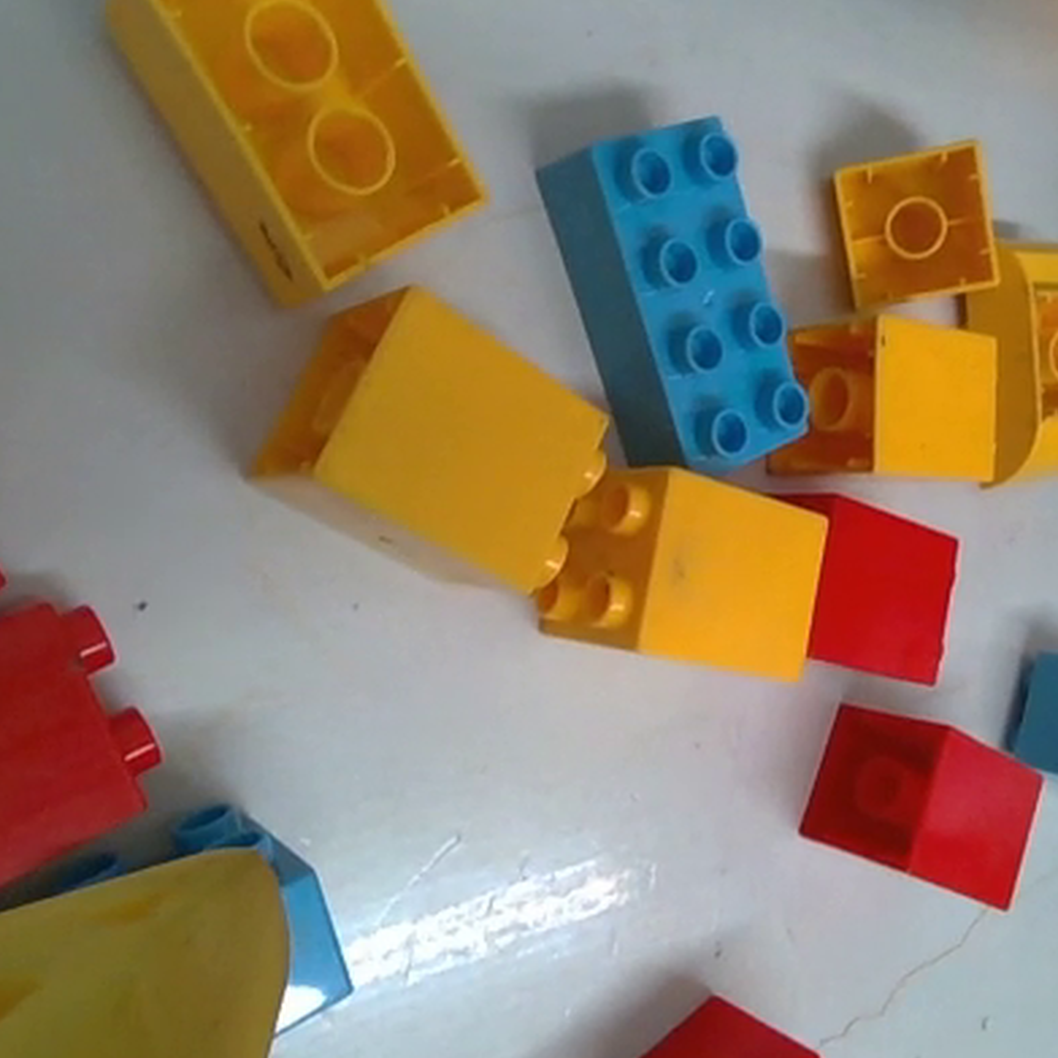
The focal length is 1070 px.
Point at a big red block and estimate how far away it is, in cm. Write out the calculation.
Location: (913, 794)
Edge pixels: (823, 762), (1026, 837)
Apparent span = √((1026 - 823)² + (837 - 762)²) = 216 px
Actual span ≈ 4.8 cm
Distance = focal length × actual span / apparent span = 1070 × 4.8 / 216 = 23.8 cm
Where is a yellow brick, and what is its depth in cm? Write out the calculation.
Location: (255, 33)
Edge pixels: (183, 149), (395, 36)
Apparent span = √((395 - 183)² + (149 - 36)²) = 240 px
Actual span ≈ 3.5 cm
Distance = focal length × actual span / apparent span = 1070 × 3.5 / 240 = 15.6 cm
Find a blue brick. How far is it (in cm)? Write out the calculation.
Location: (658, 239)
Edge pixels: (629, 139), (728, 468)
Apparent span = √((728 - 629)² + (468 - 139)²) = 344 px
Actual span ≈ 6.1 cm
Distance = focal length × actual span / apparent span = 1070 × 6.1 / 344 = 19.0 cm
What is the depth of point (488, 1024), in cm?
19.2
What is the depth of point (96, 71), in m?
0.153
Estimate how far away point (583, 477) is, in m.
0.168
